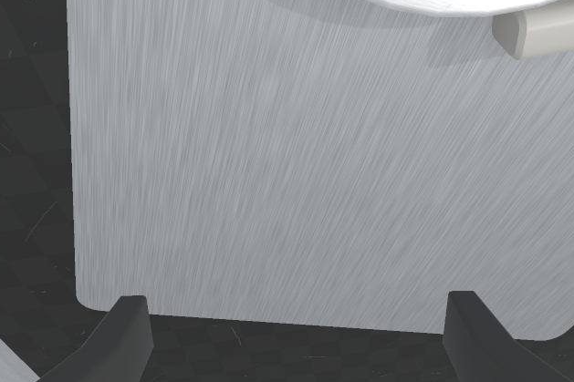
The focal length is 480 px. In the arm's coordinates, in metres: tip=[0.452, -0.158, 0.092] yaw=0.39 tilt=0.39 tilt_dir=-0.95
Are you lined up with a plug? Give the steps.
Plug: pixel (555, 25)
Spot straight below the gripper: (260, 19)
Error right in the image ≈ 0.126 m
Error up in the image ≈ 0.003 m
Image right, in the arm's axes = (cos(yaw), sin(yaw)) = (cos(0.39), sin(0.39)) = (0.925, 0.380)
Image up, in the arm's axes = (-sin(yaw), cos(yaw)) = (-0.380, 0.925)
Move = error right * image right + error up * image up = 0.126 * (0.925, 0.380) + 0.003 * (-0.380, 0.925) = (0.115, 0.051) m
Goal = tip + move = (0.452, -0.158) + (0.115, 0.051) = (0.567, -0.107) m
Distance to move = sqrt(0.115^2 + 0.051^2) = 0.126 m
Lined up (within 0.02 m)? 0.126 >= 0.02, so no
